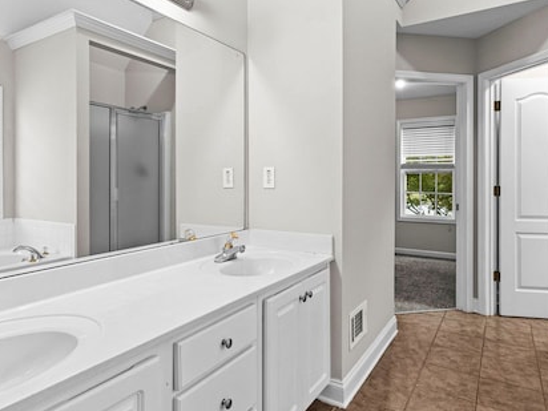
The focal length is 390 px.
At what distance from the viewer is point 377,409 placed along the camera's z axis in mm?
2134

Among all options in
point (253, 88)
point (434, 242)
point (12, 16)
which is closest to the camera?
point (12, 16)

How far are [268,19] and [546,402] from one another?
2.60 meters

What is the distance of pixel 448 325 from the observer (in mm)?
3311

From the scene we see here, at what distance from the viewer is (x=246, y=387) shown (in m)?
1.45

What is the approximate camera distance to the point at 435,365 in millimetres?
2623

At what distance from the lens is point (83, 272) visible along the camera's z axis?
146 cm

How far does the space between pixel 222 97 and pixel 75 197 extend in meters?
1.03

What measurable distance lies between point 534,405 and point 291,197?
167 cm

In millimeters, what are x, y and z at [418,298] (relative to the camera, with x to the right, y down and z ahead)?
(1434, 913, 4045)

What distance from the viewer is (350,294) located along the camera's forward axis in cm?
225

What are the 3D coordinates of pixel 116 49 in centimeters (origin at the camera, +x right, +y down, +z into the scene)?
(-65, -64, 157)

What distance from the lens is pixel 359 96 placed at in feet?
7.44

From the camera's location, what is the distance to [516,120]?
3.33 metres

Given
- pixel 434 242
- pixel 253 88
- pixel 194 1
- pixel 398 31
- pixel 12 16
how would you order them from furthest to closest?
pixel 434 242 > pixel 398 31 > pixel 253 88 > pixel 194 1 > pixel 12 16

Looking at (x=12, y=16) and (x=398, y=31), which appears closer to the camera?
(x=12, y=16)

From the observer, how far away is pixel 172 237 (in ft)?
6.29

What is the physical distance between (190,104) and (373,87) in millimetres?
1194

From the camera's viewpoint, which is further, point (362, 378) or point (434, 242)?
point (434, 242)

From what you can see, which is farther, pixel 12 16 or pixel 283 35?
pixel 283 35

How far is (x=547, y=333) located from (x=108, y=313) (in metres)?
3.29

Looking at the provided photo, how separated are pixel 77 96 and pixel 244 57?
1.11 metres

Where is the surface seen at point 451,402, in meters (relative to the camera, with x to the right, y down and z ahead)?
(0.94, 1.03, 2.20)
